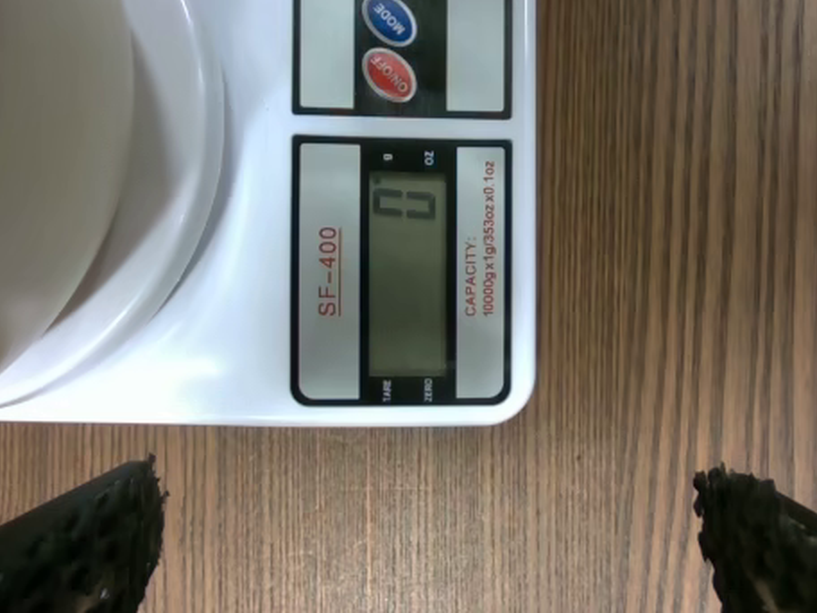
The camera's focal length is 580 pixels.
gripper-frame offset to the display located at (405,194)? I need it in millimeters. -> left by 10mm, up by 29mm, forward by 73mm
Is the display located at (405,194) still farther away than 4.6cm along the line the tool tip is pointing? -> yes
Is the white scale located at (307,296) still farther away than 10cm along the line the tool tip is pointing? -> no
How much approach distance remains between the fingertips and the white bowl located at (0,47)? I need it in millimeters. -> 5mm
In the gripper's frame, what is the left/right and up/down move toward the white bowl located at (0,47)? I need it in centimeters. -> left by 5.3cm, up by 6.8cm
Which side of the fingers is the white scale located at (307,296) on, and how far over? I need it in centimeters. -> left by 3.4cm
